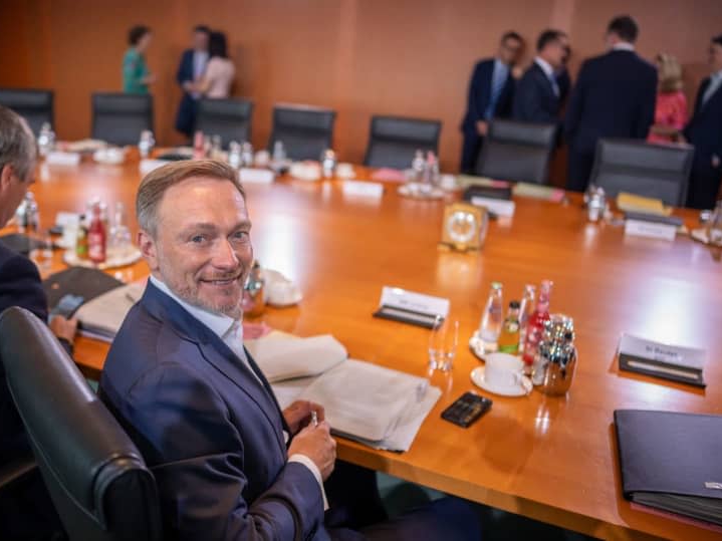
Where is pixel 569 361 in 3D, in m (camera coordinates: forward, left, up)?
(1.69, -0.50, -0.22)

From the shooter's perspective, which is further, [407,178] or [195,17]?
[195,17]

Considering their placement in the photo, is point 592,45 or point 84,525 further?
point 592,45

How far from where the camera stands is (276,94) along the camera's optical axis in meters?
7.45

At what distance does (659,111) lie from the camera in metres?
5.89

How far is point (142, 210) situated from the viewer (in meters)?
1.25

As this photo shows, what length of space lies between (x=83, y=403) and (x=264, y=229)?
7.00 ft

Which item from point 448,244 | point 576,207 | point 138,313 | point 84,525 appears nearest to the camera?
point 84,525

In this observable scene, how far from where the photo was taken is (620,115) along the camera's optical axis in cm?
517

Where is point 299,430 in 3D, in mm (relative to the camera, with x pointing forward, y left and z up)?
(1493, 131, -341)

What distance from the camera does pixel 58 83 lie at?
8321 mm

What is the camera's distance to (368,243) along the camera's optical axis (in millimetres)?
2912

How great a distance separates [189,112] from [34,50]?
103 inches

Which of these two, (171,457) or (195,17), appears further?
(195,17)

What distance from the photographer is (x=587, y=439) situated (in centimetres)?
154

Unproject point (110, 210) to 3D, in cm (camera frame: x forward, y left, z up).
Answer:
(313, 112, 27)

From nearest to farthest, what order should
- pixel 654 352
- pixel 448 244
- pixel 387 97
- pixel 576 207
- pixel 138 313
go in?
pixel 138 313 → pixel 654 352 → pixel 448 244 → pixel 576 207 → pixel 387 97

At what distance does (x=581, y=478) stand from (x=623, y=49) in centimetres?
443

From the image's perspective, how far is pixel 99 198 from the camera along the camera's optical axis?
3.28 metres

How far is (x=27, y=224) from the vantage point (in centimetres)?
275

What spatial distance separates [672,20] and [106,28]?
5.91 meters

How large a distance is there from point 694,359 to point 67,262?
2.00m

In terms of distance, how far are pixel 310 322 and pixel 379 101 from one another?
537cm
